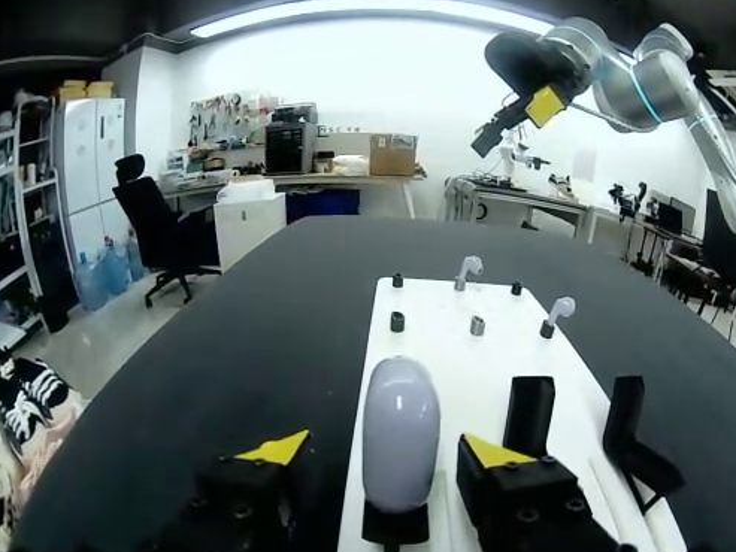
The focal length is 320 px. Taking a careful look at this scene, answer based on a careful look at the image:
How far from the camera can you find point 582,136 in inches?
98.23

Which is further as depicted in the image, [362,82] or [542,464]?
[362,82]

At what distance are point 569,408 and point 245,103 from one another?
3.557 metres

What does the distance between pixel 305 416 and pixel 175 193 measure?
317.1 cm

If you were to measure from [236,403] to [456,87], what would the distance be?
320.3cm

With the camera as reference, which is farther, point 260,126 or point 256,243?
point 260,126

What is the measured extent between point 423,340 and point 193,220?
7.596 ft

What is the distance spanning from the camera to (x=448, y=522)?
0.091 meters

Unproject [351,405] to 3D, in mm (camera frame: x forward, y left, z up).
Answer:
(168, 10, -73)

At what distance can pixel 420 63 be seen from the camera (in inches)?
99.60

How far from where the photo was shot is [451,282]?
1.037 ft

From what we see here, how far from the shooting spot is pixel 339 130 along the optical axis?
281.3 cm

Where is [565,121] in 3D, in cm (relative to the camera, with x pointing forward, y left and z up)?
(248.9, -194.7, 167.3)

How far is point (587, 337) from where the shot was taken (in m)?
0.232

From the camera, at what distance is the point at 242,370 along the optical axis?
0.638 feet

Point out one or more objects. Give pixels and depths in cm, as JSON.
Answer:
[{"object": "case", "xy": [402, 430], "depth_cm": 7.7}]

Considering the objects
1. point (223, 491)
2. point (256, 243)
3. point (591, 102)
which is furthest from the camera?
point (591, 102)

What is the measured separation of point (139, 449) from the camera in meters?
0.122
